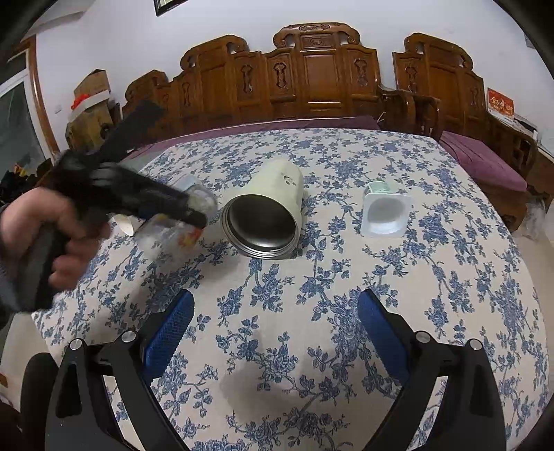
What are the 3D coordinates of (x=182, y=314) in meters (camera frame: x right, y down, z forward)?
(-0.049, 0.042, 0.099)

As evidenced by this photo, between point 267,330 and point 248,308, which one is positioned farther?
point 248,308

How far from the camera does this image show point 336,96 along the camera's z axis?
1033mm

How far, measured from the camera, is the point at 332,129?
0.595 metres

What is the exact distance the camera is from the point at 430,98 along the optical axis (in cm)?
51.3

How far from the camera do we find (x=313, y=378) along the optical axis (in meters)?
0.155

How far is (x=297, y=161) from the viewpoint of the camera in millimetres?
450

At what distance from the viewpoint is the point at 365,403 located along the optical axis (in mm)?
127

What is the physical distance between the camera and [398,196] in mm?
226

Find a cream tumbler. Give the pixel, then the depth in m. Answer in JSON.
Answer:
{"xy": [267, 211], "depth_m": 0.258}

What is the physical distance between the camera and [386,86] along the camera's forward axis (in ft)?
3.112

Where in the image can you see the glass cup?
(169,232)

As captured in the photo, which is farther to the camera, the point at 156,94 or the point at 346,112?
the point at 156,94

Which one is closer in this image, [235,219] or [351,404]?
[351,404]

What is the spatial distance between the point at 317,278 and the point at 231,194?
0.236 metres

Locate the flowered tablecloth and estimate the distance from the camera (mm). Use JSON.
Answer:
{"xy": [311, 312], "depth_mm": 204}

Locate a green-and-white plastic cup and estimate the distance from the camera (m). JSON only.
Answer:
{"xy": [384, 211], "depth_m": 0.243}

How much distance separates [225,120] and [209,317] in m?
1.387

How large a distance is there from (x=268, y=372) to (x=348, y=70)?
1385 millimetres

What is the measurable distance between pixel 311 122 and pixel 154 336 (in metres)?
1.164

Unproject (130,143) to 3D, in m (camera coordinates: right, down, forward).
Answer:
(-0.125, -0.077, 0.139)
